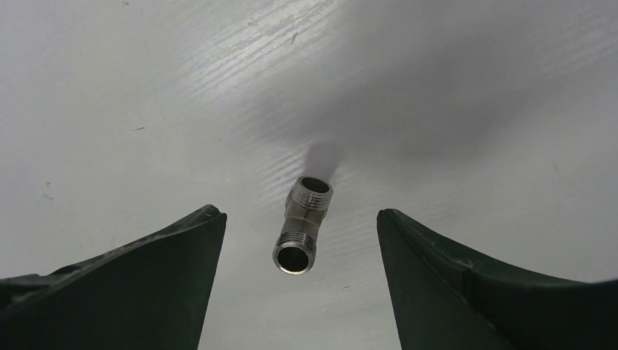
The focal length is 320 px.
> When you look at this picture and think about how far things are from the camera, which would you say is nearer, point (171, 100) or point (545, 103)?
Point (545, 103)
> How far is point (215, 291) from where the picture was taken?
24.2 cm
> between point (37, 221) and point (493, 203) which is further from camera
Point (37, 221)
